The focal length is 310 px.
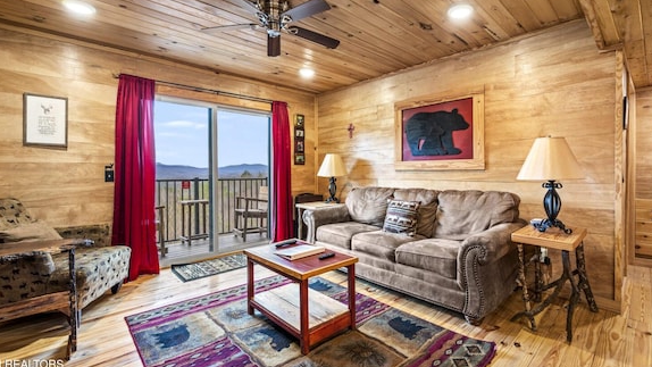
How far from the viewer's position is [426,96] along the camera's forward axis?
3.62 meters

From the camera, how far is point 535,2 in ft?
7.35

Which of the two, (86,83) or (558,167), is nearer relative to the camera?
(558,167)

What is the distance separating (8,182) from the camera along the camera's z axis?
293 cm

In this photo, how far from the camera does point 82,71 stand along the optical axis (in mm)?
3221

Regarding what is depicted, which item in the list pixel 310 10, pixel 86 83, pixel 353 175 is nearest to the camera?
pixel 310 10

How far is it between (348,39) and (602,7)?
194cm

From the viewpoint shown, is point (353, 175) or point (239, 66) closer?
point (239, 66)

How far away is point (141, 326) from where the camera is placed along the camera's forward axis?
239cm

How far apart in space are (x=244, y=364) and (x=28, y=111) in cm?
304

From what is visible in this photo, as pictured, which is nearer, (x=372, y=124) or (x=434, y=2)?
(x=434, y=2)

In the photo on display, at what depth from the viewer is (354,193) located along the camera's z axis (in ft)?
13.6

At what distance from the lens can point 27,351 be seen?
83.9 inches

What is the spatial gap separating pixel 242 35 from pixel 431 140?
2.30m

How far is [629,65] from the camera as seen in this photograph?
291cm

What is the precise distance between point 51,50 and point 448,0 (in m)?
3.62

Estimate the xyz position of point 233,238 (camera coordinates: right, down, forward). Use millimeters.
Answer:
(-1512, 900, 5216)

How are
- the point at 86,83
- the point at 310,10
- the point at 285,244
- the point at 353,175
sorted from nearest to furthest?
the point at 310,10 → the point at 285,244 → the point at 86,83 → the point at 353,175

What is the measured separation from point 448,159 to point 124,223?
3591 mm

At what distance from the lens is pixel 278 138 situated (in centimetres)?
460

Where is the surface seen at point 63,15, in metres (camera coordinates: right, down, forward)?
(-2.18, -1.40, 2.67)

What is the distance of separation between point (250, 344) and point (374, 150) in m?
2.91

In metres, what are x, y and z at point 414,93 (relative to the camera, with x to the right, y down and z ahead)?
(1.10, -1.11, 3.77)
